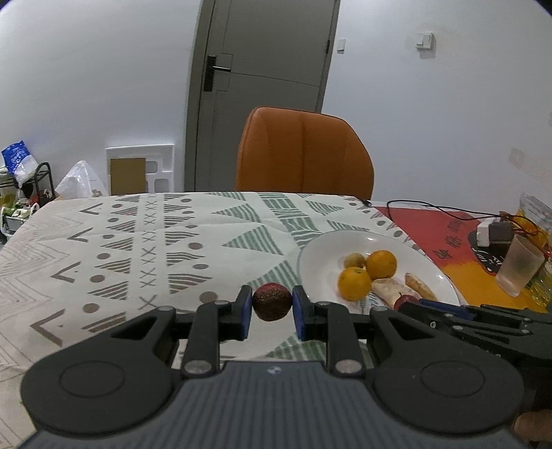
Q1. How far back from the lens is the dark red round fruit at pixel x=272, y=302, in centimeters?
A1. 13.1 centimeters

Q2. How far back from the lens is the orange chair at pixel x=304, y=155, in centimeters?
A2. 79.2 centimeters

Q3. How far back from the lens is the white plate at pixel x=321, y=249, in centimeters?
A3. 31.3 centimeters

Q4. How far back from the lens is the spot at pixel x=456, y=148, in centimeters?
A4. 74.5 centimeters

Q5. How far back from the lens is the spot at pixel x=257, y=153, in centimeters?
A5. 66.1 centimeters

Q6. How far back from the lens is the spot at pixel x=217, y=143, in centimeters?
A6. 156.5 centimeters

